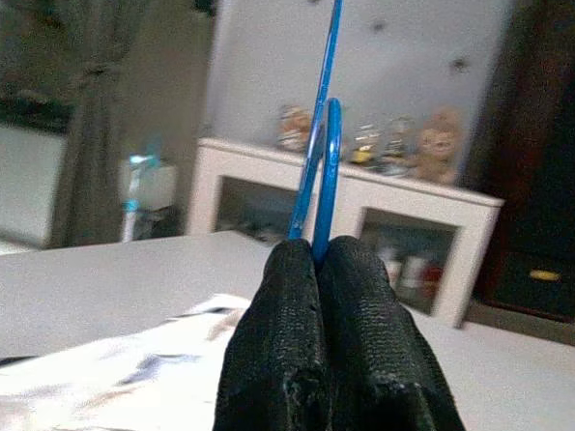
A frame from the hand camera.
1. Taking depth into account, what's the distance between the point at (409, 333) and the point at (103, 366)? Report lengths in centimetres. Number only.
35
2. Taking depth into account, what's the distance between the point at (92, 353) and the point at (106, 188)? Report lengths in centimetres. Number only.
101
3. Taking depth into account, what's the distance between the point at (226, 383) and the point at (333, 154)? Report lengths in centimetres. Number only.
6
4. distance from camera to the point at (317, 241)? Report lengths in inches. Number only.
4
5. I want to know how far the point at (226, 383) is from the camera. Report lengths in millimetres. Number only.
62
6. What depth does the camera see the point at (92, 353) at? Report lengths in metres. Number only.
0.35
